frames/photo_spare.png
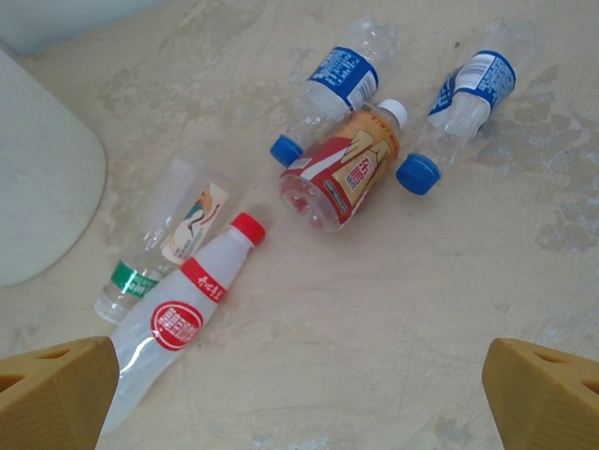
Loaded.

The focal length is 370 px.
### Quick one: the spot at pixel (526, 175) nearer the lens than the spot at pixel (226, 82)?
Yep

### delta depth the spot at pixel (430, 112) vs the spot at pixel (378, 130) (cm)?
5.2

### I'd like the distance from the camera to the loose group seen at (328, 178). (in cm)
27.0

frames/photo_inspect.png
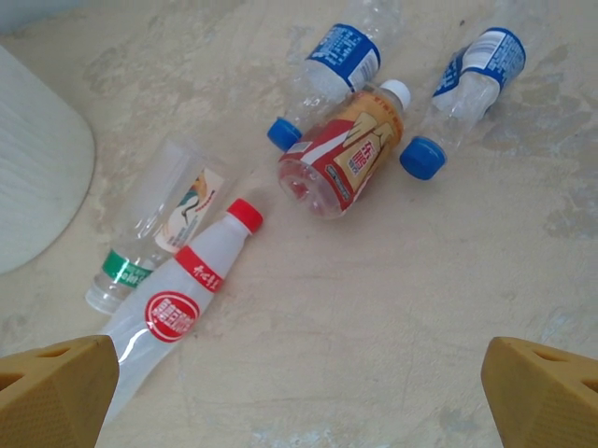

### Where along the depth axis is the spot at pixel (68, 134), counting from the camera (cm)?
36.7

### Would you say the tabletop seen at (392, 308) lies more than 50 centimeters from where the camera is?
Nope

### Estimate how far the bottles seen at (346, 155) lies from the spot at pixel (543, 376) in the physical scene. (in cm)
20.6

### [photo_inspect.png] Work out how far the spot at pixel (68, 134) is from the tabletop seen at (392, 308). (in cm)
35.0

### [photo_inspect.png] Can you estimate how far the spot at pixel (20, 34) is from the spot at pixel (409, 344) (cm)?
68.0

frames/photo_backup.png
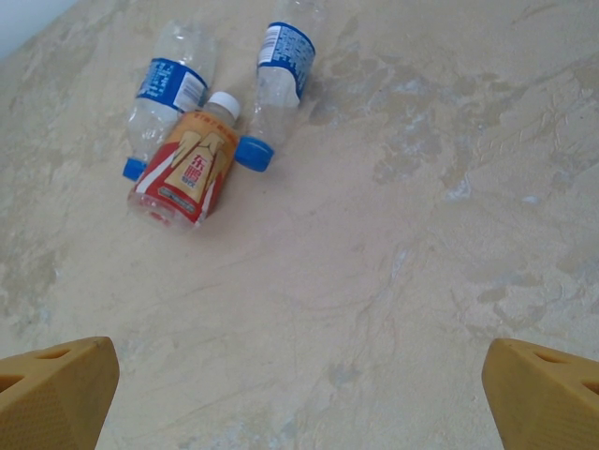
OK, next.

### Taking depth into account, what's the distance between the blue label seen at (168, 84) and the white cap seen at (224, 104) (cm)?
5.3

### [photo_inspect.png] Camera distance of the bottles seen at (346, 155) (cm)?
26.2

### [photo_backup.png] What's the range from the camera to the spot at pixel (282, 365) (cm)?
28.2

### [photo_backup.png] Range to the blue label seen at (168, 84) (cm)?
33.0

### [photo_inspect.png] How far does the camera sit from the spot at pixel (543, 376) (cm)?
7.1

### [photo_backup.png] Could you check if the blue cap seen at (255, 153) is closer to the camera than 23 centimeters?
Nope

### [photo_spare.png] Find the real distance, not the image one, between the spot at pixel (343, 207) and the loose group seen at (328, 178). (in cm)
2.6

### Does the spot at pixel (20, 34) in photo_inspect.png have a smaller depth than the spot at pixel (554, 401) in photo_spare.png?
Nope

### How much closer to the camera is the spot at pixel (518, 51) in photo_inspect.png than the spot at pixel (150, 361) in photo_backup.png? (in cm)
5.4

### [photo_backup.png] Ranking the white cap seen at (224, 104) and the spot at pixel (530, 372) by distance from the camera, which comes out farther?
white cap seen at (224, 104)

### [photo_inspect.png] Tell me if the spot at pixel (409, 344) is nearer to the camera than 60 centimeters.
Yep

